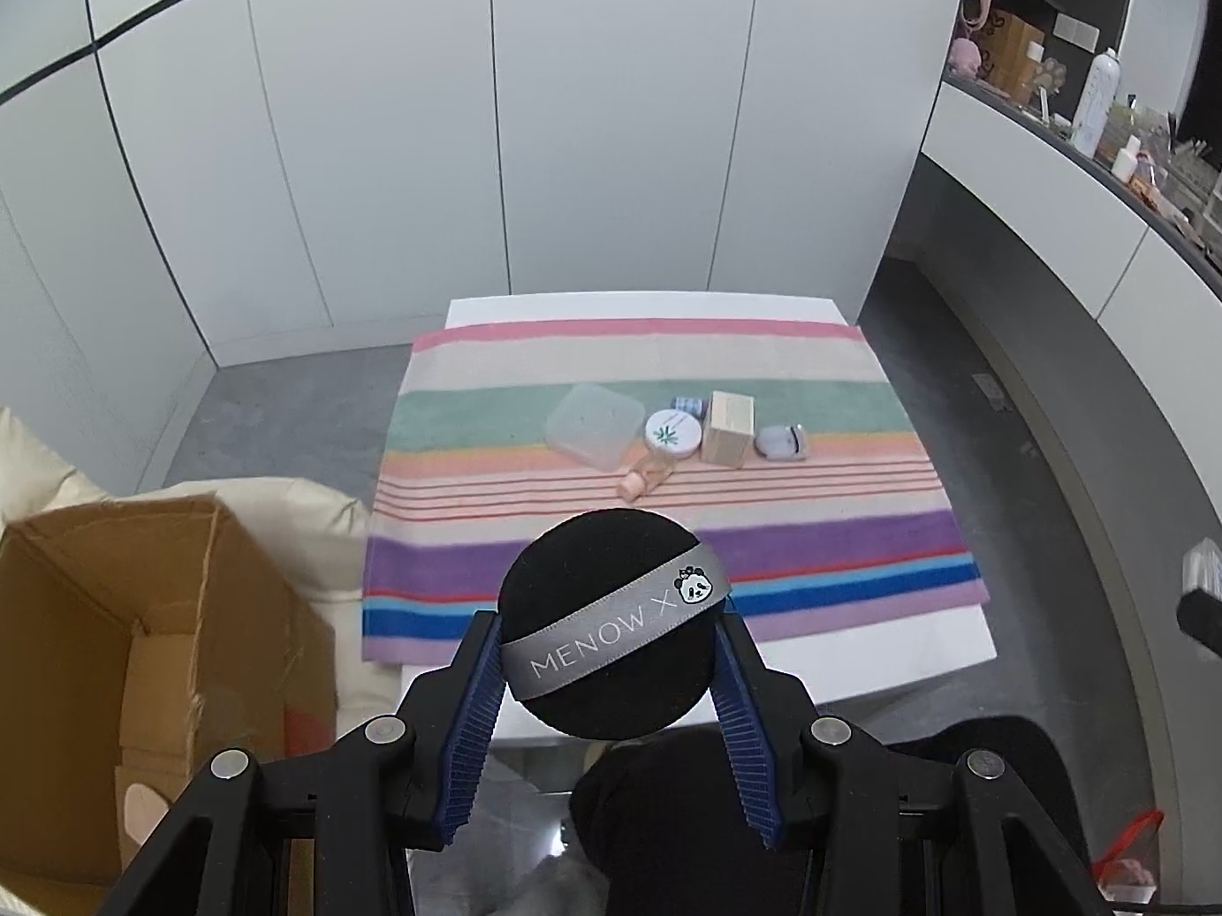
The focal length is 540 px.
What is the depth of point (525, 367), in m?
0.597
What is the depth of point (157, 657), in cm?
40.1
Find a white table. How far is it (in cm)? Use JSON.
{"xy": [872, 671], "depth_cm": 40.8}
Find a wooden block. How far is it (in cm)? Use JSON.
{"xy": [729, 430], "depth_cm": 48.7}
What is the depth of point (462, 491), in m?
0.498
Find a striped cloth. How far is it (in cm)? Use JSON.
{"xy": [814, 550], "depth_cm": 47.5}
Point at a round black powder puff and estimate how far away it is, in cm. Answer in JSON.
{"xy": [611, 621], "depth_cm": 11.1}
